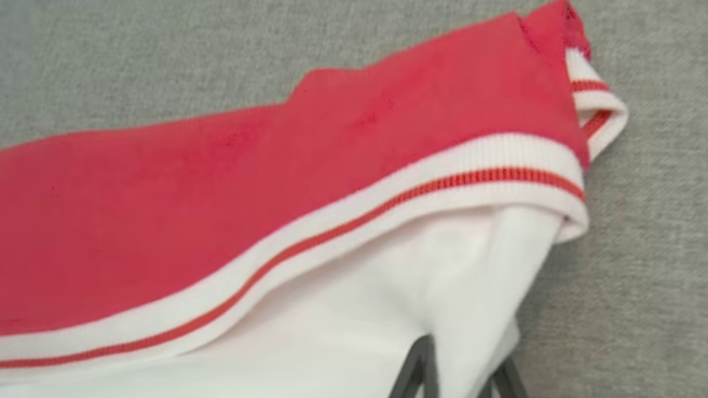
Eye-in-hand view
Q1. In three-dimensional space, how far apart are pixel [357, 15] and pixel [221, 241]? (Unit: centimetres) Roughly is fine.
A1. Close to 8 cm.

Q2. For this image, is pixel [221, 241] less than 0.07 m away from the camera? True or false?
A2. false

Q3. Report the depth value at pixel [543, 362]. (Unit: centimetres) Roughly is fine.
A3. I'd say 11 cm.

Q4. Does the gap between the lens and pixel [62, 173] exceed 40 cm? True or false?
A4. false

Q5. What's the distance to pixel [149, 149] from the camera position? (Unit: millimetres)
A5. The camera is 172 mm from pixel [149, 149].

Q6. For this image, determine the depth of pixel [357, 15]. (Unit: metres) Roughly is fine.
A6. Looks like 0.17 m.

